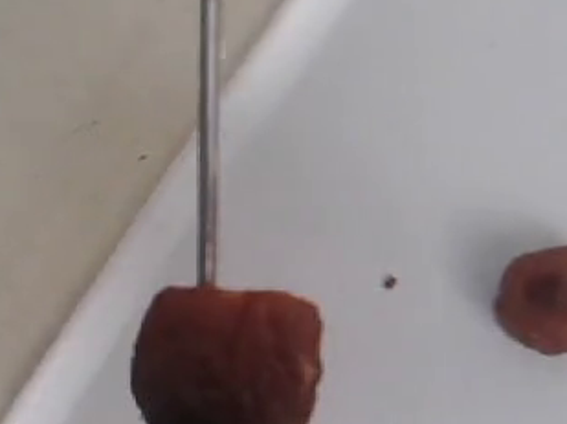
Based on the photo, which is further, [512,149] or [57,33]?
[57,33]

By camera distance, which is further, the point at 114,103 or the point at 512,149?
the point at 114,103

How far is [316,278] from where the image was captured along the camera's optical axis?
0.273 m

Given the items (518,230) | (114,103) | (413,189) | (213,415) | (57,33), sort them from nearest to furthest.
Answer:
(213,415)
(518,230)
(413,189)
(114,103)
(57,33)

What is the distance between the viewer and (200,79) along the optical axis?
328mm

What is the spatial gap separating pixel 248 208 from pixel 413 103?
6.3cm

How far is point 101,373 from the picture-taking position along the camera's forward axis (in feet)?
1.028

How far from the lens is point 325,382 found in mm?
257

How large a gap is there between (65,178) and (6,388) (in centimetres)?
9.0

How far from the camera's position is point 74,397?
31.6 cm

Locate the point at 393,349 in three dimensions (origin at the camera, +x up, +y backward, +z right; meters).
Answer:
(-0.037, -0.248, 0.030)

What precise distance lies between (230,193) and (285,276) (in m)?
0.043

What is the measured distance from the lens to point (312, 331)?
0.107m

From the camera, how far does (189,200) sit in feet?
1.036

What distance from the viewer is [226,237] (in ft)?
0.988

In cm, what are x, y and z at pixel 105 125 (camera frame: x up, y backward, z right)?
(3.6, -37.0, -7.3)

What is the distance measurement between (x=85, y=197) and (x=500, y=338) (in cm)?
18.8

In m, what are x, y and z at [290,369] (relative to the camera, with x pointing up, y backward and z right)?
(-0.018, -0.103, 0.001)

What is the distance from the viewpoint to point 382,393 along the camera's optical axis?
9.66 inches

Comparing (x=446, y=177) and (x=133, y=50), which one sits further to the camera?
(x=133, y=50)

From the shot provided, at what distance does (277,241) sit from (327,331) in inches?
1.50

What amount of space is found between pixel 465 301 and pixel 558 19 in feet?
0.269

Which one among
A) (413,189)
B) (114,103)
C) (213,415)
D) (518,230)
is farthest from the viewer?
(114,103)
